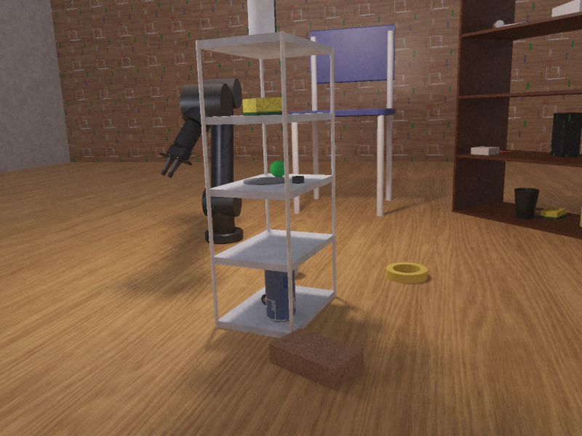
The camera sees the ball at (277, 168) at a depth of 44.9 in.
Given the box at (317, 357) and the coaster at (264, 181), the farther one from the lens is the coaster.
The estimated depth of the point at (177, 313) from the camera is 45.7 in.
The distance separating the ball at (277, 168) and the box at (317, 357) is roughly 18.3 in.
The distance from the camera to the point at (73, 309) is 47.5 in.
